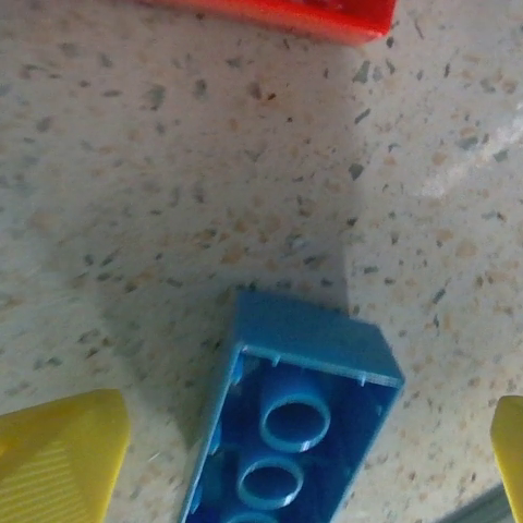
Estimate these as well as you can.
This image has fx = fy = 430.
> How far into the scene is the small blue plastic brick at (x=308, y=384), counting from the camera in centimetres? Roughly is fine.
8
